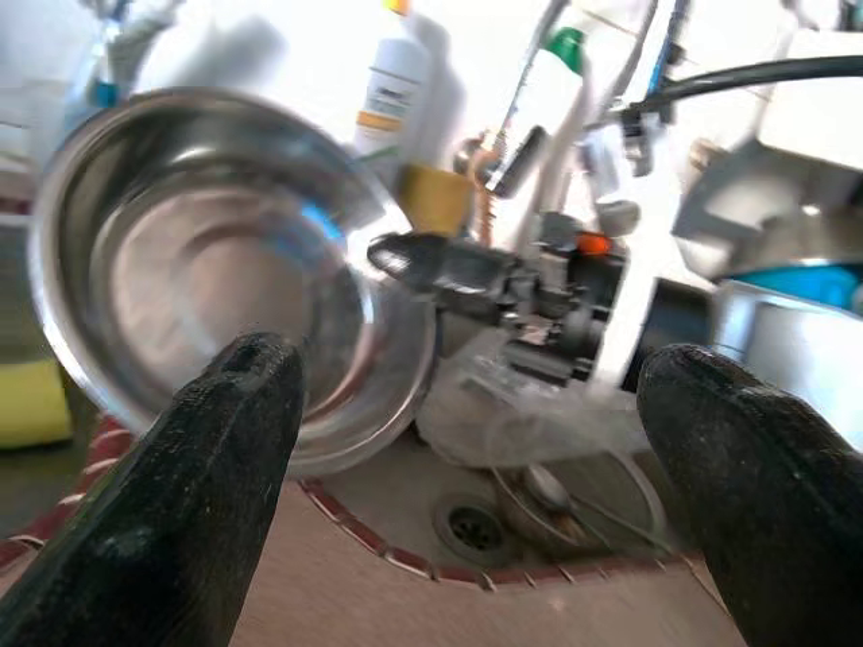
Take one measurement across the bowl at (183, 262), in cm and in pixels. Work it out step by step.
Physical size ≈ 14.3 cm
Endpoints: (36, 221), (434, 333)
Apparent size = √((434 − 36)² + (333 − 221)²) = 413 px
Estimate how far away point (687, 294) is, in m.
0.201
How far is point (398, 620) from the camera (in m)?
0.192
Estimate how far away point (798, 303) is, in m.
0.188
